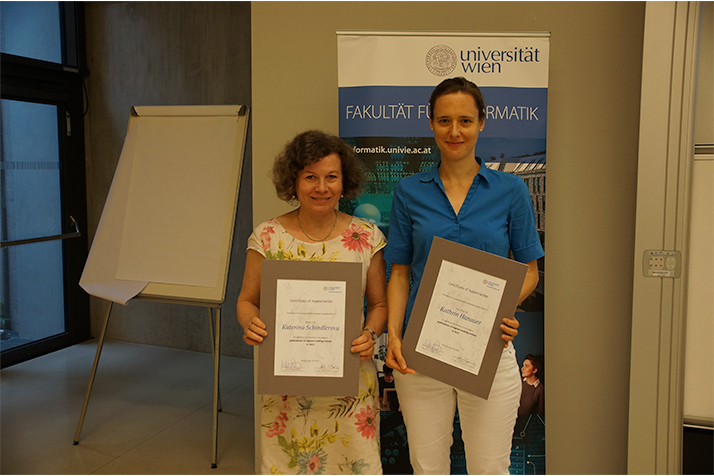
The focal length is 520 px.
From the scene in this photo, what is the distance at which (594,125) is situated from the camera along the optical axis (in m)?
2.60

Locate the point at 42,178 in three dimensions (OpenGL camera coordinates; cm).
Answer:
(-301, 57, -501)

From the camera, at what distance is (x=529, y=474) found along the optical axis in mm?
2504

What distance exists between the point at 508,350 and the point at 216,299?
1.74m

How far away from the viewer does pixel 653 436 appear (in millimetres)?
2469

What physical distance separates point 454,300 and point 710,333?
153 centimetres

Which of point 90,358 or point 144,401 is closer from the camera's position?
point 144,401

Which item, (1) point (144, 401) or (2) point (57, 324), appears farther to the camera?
(2) point (57, 324)

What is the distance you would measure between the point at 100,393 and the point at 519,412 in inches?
129

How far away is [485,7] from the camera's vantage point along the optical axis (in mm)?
2623

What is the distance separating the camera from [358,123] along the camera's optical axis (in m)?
2.47

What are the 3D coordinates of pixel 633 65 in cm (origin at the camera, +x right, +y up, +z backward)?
(135, 84, -255)

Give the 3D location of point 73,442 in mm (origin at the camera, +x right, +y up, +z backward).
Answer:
(-1788, -1290, -3301)

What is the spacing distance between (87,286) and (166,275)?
1.56 ft

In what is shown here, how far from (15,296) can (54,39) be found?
8.17ft

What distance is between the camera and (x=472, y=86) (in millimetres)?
1704

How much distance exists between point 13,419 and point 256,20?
317cm

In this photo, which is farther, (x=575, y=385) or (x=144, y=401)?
(x=144, y=401)

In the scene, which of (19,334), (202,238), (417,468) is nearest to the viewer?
(417,468)

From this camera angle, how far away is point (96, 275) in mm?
3113

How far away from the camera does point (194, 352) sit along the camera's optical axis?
5148 mm

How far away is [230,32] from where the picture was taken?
184 inches

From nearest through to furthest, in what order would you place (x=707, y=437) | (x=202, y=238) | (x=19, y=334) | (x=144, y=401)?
(x=707, y=437)
(x=202, y=238)
(x=144, y=401)
(x=19, y=334)
